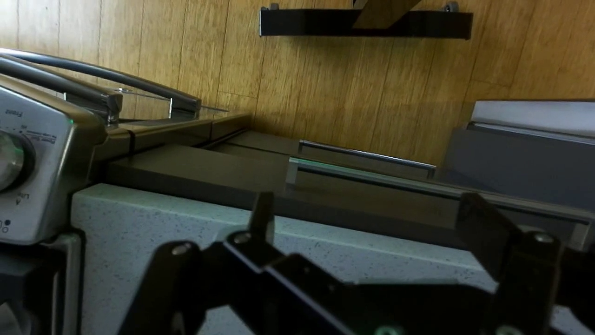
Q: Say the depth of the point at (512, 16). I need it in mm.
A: About 1071 mm.
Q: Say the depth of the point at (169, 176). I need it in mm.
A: About 323 mm.
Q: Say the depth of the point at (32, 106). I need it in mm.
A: About 271 mm.
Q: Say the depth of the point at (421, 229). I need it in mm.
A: About 320 mm.
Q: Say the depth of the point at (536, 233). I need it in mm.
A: About 119 mm.
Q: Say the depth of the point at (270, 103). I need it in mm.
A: About 1148 mm.
